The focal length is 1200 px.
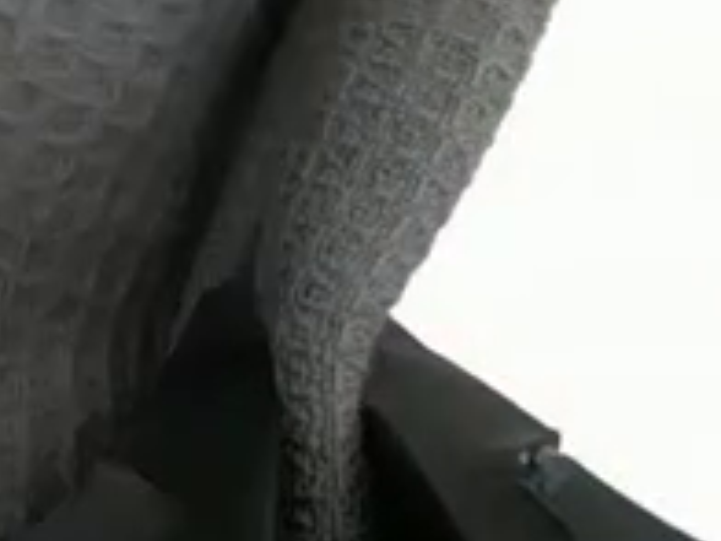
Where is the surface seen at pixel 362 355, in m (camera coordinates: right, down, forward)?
(0.000, 0.006, 0.093)

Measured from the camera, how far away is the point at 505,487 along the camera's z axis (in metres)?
0.07

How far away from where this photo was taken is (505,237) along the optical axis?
0.500ft

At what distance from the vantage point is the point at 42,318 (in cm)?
10.0

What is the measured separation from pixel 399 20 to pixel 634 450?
0.10 metres

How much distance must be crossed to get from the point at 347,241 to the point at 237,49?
0.02 metres

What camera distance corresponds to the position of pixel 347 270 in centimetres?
9.8

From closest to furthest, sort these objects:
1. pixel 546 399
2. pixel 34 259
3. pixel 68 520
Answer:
pixel 68 520 < pixel 34 259 < pixel 546 399

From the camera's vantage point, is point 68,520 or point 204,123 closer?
point 68,520

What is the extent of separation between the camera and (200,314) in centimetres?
10.0

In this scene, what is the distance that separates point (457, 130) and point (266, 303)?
0.02 metres

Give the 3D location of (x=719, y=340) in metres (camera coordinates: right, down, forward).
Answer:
(0.057, 0.011, 0.205)

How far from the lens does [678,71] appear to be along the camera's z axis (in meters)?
0.18

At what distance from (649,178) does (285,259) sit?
0.09m

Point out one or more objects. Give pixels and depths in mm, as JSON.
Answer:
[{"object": "towel", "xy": [318, 377], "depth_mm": 90}]

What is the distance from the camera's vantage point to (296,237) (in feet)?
0.32

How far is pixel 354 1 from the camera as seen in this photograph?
0.349 ft

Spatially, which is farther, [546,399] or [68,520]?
[546,399]
